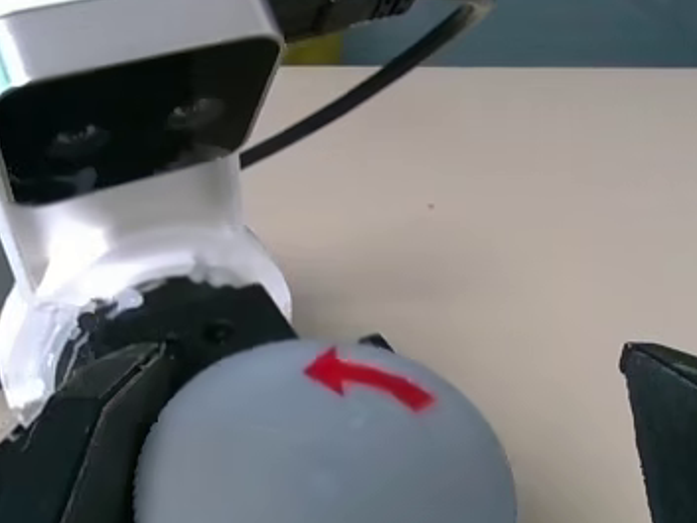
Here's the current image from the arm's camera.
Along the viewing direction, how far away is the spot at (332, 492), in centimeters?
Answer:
9.9 cm
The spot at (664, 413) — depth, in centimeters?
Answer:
11.0 cm
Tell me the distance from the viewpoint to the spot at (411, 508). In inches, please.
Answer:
3.8 in
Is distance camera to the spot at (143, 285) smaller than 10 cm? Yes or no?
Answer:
No
